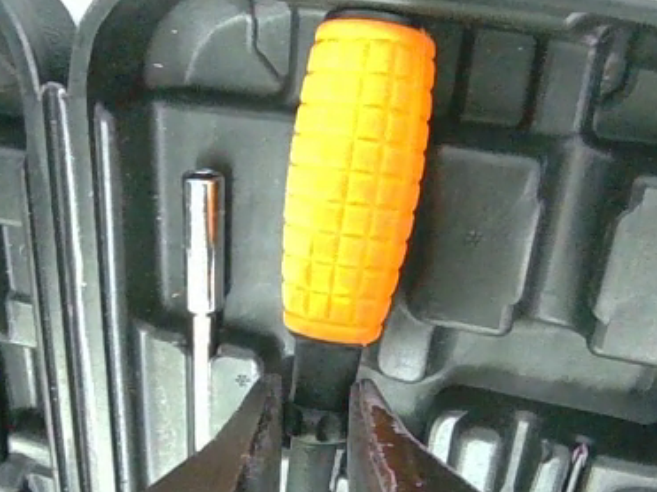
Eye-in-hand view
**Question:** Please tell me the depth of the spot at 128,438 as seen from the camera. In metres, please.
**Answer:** Maybe 0.183 metres.

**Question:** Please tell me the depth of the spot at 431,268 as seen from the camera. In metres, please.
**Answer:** Maybe 0.149 metres.

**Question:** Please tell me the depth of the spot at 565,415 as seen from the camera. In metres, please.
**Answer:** Maybe 0.160 metres.

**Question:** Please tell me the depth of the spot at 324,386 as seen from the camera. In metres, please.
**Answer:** Maybe 0.149 metres.

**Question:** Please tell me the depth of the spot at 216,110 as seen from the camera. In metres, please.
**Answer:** Maybe 0.158 metres.

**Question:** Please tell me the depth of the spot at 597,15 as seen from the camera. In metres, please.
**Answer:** Maybe 0.121 metres.

